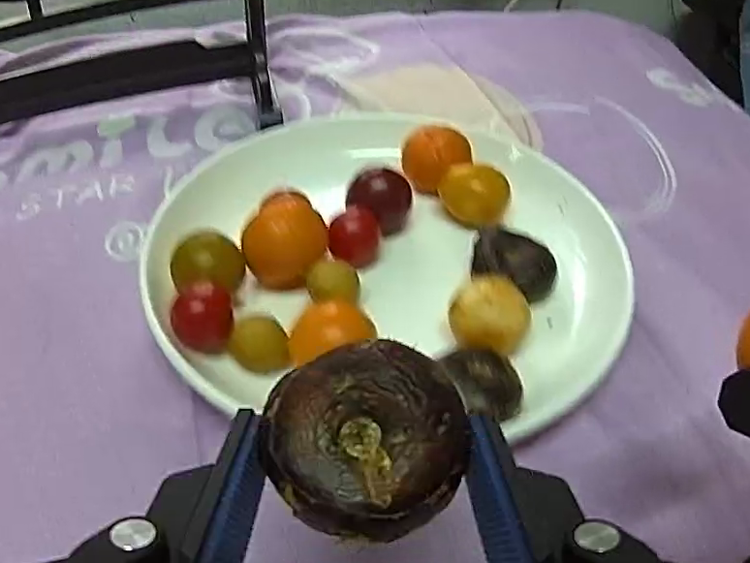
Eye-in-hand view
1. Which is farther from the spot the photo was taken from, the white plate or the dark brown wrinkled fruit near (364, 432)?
white plate
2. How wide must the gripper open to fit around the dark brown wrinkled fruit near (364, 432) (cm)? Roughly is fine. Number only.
4
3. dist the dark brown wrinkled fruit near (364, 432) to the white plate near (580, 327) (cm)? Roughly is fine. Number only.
21
